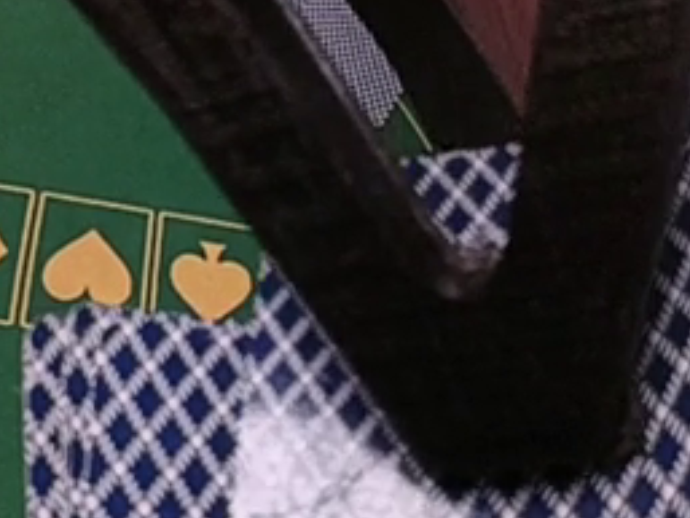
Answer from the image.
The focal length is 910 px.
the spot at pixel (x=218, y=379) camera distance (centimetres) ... 7
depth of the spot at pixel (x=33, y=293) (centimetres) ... 30
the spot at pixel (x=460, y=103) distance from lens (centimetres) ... 12
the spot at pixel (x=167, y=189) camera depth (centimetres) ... 35
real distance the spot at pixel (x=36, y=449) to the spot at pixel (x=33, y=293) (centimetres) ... 25
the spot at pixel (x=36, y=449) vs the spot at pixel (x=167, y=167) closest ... spot at pixel (x=36, y=449)
